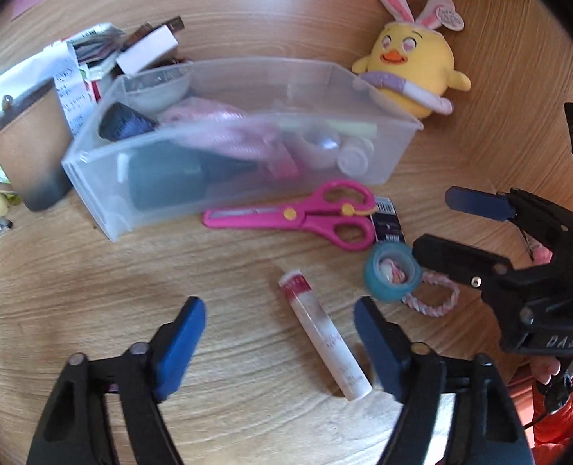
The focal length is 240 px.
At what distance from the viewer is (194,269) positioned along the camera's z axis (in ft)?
0.48

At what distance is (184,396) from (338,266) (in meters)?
0.13

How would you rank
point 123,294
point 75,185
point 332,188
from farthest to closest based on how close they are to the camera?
point 332,188
point 123,294
point 75,185

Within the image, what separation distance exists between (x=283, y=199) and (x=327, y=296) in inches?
3.32

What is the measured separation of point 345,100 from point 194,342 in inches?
11.09

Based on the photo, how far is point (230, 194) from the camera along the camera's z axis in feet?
0.55

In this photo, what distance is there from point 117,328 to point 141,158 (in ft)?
0.34

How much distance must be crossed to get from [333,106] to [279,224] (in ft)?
0.67

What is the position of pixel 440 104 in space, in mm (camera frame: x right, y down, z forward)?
(219, -182, 254)

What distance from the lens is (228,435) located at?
0.09m

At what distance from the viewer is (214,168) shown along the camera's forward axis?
14.2 centimetres

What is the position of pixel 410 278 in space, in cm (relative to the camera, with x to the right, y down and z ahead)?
(8.2, 3.0, 14.2)

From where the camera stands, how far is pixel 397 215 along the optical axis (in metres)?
0.20

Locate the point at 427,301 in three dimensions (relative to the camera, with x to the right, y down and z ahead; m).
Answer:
(0.106, 0.051, 0.152)

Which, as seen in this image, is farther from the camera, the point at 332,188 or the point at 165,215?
the point at 332,188

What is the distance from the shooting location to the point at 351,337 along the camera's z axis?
0.13 m

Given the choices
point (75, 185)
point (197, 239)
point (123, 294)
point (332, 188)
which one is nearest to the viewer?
point (75, 185)

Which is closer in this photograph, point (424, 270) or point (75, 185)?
point (75, 185)

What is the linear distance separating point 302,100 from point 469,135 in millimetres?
296

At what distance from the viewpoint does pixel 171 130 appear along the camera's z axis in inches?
4.24

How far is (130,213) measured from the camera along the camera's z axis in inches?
5.60

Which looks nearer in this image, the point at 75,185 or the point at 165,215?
the point at 75,185

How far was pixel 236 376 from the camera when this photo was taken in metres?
0.11
